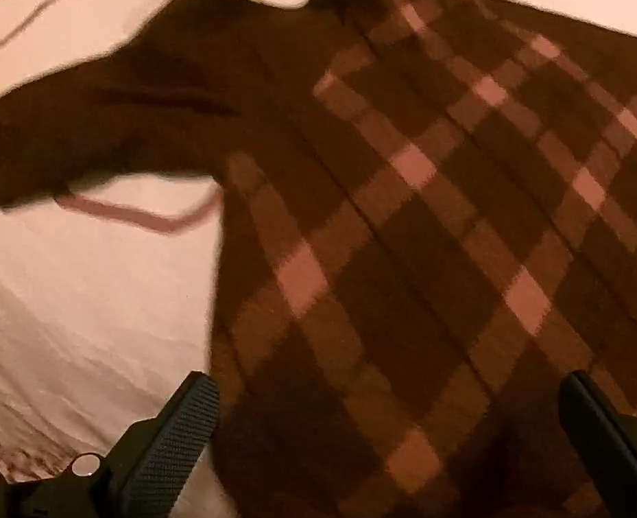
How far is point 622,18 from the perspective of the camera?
0.262m

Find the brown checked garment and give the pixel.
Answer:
[452, 224]

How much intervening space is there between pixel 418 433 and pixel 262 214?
0.100m

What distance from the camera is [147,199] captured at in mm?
184

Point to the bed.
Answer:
(40, 313)

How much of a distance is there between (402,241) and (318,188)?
0.042 m

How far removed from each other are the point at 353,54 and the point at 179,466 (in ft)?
0.692

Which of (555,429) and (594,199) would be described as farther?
(594,199)

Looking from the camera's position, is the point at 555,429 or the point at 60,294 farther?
the point at 60,294

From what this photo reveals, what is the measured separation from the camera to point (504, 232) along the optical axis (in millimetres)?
156

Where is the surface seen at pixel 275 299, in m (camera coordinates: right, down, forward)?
(-0.016, 0.014, 0.150)

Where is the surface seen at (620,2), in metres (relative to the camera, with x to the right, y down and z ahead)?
(0.292, -0.265, 0.279)

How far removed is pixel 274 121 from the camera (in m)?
0.191

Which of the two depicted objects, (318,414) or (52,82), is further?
(52,82)

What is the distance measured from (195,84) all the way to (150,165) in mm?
51

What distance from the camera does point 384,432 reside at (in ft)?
0.419

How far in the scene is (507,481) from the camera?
117 mm

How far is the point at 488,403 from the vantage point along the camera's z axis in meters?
0.127

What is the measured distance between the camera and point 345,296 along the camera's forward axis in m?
0.148
